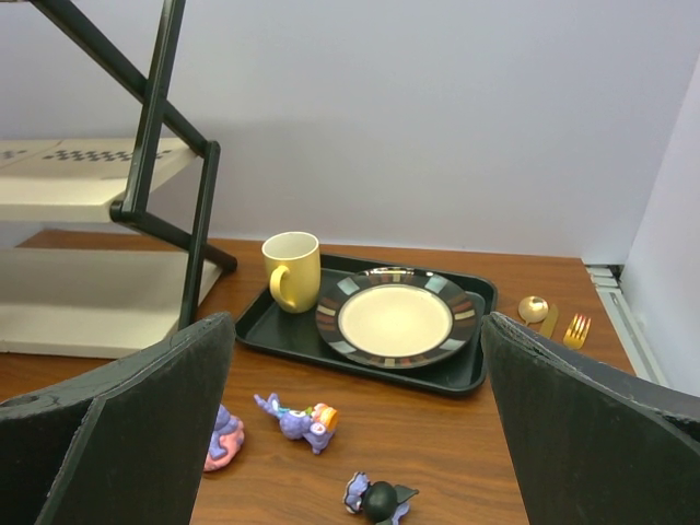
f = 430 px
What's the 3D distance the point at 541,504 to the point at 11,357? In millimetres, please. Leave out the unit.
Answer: 725
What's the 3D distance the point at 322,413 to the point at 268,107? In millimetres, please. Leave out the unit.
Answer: 505
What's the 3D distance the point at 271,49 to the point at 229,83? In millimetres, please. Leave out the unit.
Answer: 94
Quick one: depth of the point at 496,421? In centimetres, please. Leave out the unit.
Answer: 47.3
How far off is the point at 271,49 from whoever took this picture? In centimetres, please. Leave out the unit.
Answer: 66.0
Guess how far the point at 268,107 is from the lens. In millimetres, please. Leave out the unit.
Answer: 709
